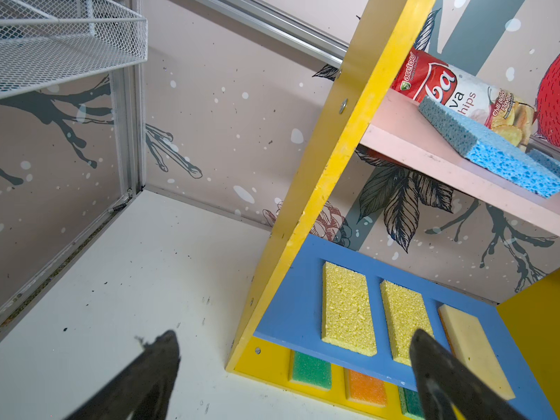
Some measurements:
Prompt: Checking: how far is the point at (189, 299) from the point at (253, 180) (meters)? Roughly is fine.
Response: 0.29 meters

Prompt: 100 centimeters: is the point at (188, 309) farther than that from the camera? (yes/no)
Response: No

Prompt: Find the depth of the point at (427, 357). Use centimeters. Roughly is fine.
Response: Somewhere near 8 centimeters.

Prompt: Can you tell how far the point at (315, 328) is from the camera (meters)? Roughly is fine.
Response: Somewhere near 0.33 meters.

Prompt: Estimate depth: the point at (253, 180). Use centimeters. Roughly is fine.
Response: Around 61 centimeters.

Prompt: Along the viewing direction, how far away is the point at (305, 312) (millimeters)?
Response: Its depth is about 341 millimeters.

